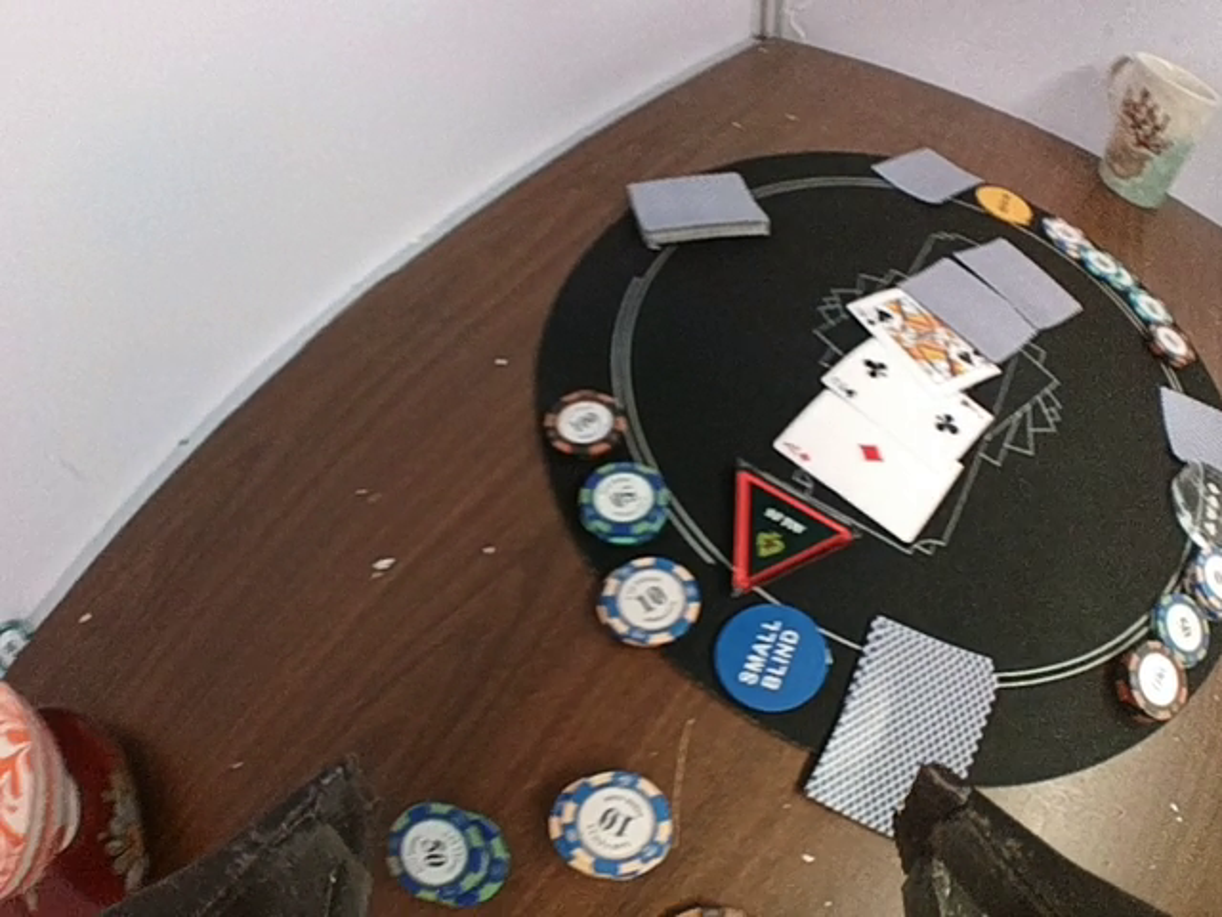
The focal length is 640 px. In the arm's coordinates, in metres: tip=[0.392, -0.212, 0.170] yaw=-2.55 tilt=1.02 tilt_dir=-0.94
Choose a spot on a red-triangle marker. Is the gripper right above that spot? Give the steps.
Red-triangle marker: pixel (783, 533)
Where the gripper would land: (657, 838)
Error right in the picture ≈ 0.059 m
Error up in the picture ≈ 0.135 m
Picture right, in the arm's axes = (cos(yaw), sin(yaw)) = (cos(-2.55), sin(-2.55)) = (-0.830, -0.558)
Picture up, in the arm's axes = (-sin(yaw), cos(yaw)) = (0.558, -0.830)
Move = error right · picture right + error up · picture up = 0.059 · (-0.830, -0.558) + 0.135 · (0.558, -0.830) = (0.026, -0.145) m
New position = tip + move = (0.392, -0.212) + (0.026, -0.145) = (0.418, -0.357) m
Distance to move = √(0.026² + (-0.145)²) = 0.147 m
Lined up (within 0.02 m)? 0.147 ≥ 0.02, so no
